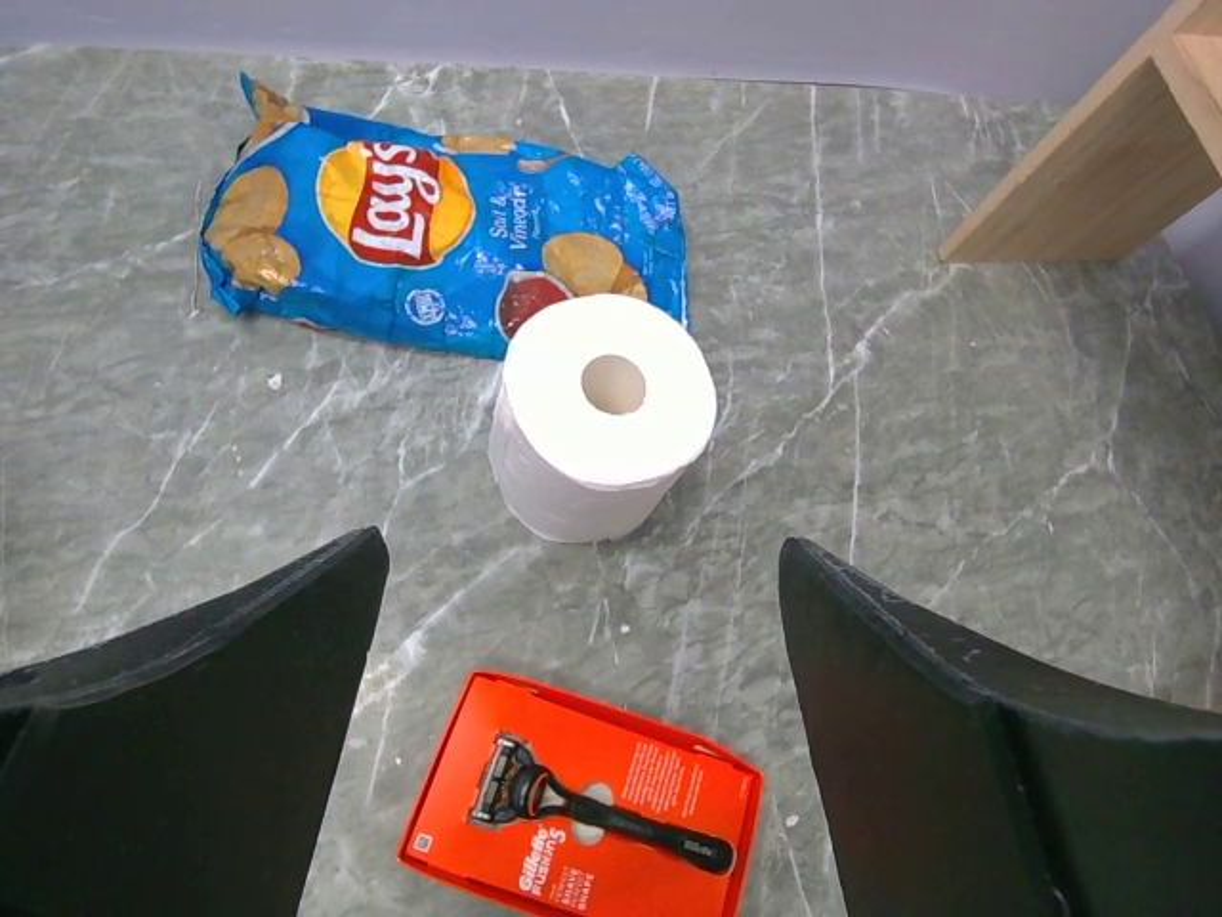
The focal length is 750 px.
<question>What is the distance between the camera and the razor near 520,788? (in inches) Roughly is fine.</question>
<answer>Around 15 in.</answer>
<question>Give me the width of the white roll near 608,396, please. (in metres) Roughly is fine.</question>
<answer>Close to 0.11 m.</answer>
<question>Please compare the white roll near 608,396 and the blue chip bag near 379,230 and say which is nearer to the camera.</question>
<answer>The white roll is closest.</answer>
